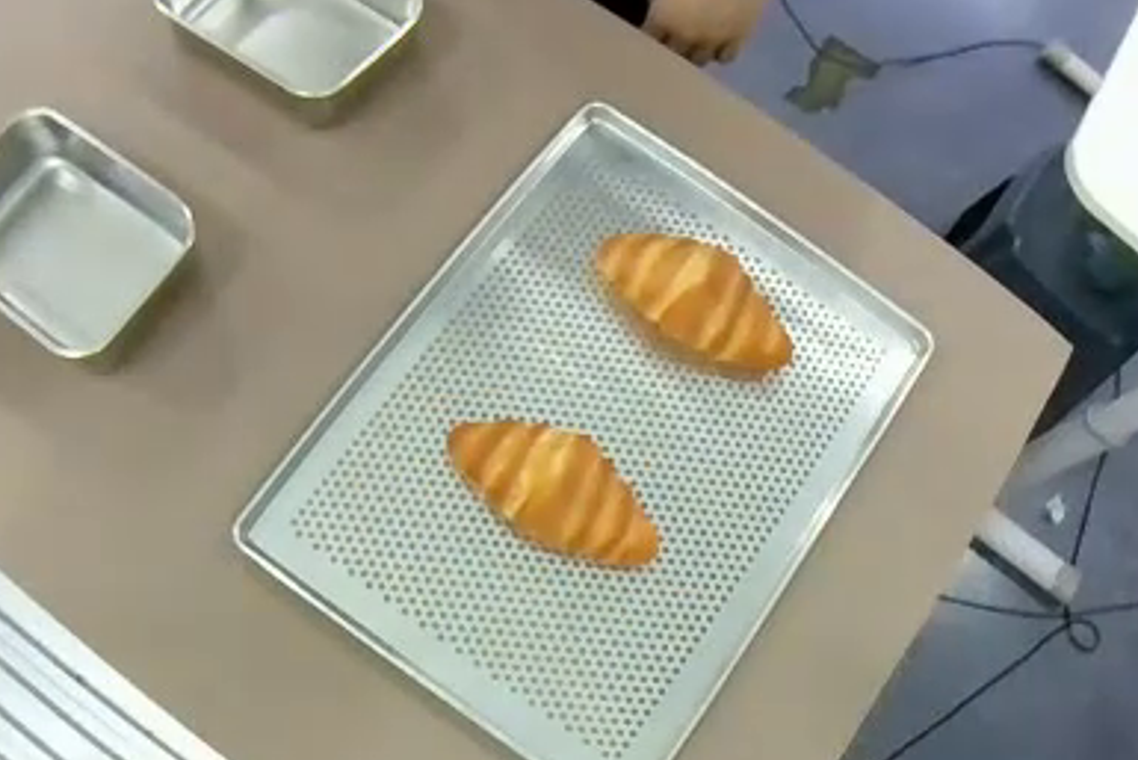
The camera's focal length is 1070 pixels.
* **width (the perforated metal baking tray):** 12 inches
